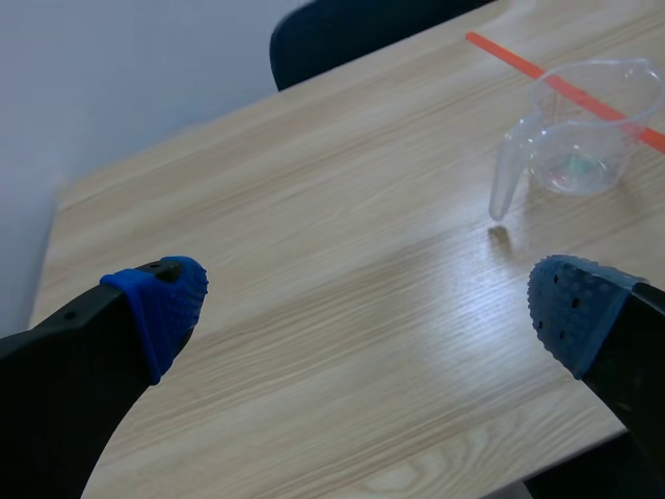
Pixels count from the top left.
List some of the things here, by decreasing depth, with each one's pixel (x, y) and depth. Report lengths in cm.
black chair: [320, 36], 65.4 cm
clear plastic measuring cup: [589, 119], 37.6 cm

